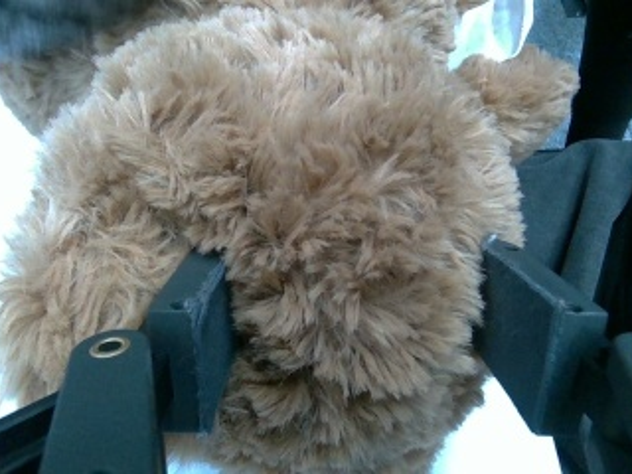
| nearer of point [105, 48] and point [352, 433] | Point [352, 433]. |
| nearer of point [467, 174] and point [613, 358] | Point [613, 358]. |
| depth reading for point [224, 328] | 81 millimeters. |
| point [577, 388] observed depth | 69 millimeters. |
